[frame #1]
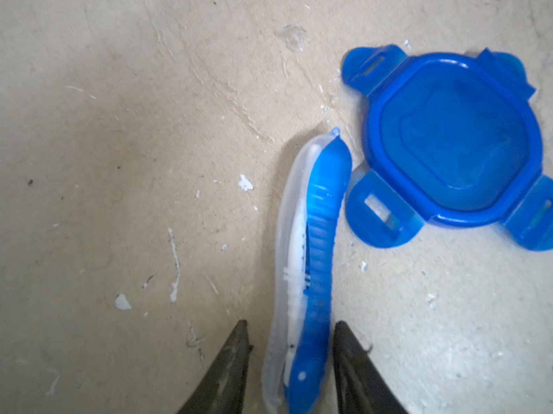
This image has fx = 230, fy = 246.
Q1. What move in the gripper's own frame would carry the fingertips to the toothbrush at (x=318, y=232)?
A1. 10 mm right, 36 mm up and 18 mm forward in the gripper frame.

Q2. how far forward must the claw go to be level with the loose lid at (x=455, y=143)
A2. 53 mm.

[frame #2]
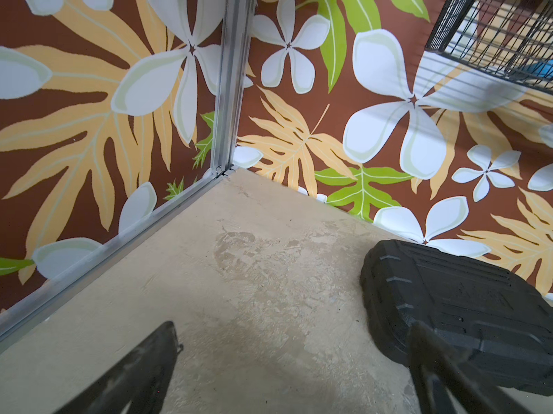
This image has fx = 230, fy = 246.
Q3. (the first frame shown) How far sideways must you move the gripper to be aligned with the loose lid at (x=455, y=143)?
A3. It's 80 mm right.

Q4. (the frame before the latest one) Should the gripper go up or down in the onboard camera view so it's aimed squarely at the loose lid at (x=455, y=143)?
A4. It's up.

